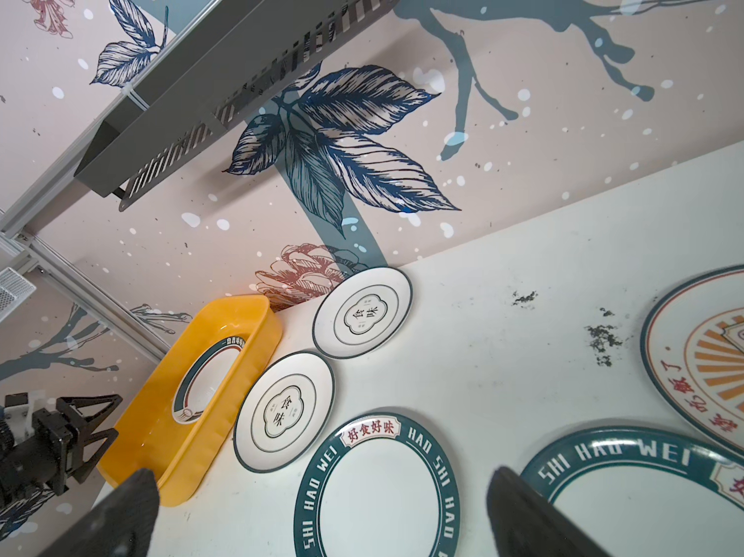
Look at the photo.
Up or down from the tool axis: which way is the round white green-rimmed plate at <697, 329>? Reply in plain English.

Move down.

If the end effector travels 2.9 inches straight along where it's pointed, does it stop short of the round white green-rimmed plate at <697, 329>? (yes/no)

yes

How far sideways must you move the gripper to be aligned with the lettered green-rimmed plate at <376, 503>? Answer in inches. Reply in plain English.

That's 2.3 inches right.

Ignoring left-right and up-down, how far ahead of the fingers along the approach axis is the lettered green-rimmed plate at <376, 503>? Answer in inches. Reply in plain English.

Roughly 6.2 inches ahead of the tips.

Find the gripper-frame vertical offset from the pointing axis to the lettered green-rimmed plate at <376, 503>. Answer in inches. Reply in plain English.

It's 10.0 inches down in the gripper's frame.

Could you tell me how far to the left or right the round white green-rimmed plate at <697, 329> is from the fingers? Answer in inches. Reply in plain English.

Looks like 13.1 inches right.

